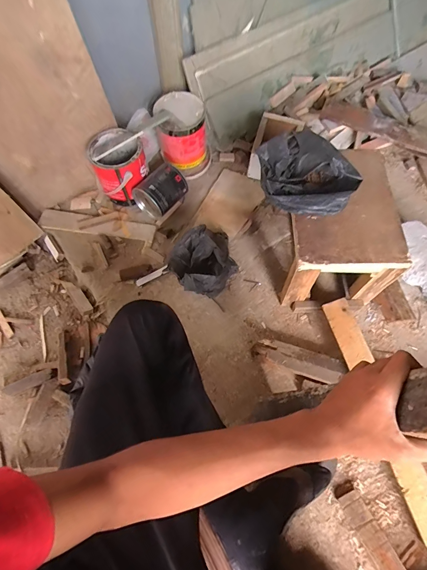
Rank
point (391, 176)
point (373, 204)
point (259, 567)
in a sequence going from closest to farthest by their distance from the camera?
point (259, 567), point (373, 204), point (391, 176)

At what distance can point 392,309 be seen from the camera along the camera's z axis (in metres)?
0.775

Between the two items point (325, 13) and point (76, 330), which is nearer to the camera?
point (76, 330)

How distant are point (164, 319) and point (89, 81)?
28.24 inches

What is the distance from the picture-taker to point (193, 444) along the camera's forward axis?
0.355 metres

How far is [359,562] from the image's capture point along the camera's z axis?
0.600m

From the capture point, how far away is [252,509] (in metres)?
0.555

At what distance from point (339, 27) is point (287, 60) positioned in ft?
0.863

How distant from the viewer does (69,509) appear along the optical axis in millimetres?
284

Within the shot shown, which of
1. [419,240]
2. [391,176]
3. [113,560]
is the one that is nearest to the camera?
[113,560]

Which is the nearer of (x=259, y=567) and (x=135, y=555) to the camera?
(x=135, y=555)

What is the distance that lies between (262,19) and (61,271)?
101.5 cm

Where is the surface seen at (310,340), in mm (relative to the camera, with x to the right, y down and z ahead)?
(240, 138, 789)

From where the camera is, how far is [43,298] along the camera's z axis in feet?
2.918

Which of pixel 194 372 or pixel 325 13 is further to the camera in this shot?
pixel 325 13

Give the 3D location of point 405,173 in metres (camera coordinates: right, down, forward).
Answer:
(0.617, -0.357, 1.020)

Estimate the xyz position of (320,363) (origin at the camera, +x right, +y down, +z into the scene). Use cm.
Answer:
(24.5, 17.9, 72.5)

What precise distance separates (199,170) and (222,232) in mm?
265

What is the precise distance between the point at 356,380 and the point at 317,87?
1146 millimetres

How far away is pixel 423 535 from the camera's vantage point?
589 mm

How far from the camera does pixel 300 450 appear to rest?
337 millimetres

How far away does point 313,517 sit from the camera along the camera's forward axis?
0.631 metres

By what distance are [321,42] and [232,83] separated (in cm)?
39.6
